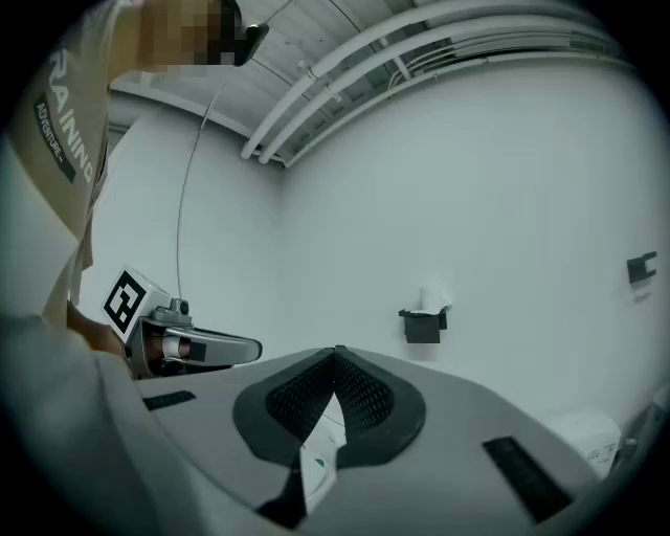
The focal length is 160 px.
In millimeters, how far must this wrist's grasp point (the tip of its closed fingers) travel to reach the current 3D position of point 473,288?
670

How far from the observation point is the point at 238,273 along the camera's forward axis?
102.9 centimetres

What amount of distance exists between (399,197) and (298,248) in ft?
2.593

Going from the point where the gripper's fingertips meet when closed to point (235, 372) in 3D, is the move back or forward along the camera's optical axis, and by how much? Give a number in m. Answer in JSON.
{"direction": "back", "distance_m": 0.050}

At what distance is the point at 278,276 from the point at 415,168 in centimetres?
122.9

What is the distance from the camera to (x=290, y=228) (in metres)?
1.312

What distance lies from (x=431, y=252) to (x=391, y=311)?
1.059 feet

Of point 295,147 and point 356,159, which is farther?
point 295,147

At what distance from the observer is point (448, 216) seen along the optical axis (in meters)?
0.590

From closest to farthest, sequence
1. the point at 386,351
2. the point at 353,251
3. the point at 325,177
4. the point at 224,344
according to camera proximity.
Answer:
the point at 224,344
the point at 386,351
the point at 353,251
the point at 325,177

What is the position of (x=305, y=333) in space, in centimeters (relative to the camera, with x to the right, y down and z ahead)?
(-21.3, 46.0, 102.9)

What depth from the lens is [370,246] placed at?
82.1 cm

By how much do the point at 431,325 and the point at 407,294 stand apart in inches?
7.38

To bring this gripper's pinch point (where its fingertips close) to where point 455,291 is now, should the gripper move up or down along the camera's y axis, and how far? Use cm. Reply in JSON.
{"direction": "down", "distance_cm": 4.7}

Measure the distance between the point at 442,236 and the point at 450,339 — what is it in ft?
1.424

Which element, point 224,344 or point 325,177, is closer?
point 224,344

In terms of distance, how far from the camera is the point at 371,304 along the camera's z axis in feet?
2.531

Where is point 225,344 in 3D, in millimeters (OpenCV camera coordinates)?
(-104, 74, 122)

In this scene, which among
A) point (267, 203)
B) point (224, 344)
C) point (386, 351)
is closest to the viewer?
point (224, 344)

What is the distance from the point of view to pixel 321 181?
3.767 ft

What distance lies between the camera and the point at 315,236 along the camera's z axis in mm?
1094

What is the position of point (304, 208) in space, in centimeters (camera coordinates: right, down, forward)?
(-26.0, -47.0, 123.1)

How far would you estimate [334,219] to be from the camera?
1006 mm

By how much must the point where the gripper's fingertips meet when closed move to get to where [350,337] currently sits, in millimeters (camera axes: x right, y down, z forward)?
(83, 333, 707)

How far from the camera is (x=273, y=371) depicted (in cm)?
6.6

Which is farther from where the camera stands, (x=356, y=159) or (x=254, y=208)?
(x=254, y=208)

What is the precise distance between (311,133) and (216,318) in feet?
5.836
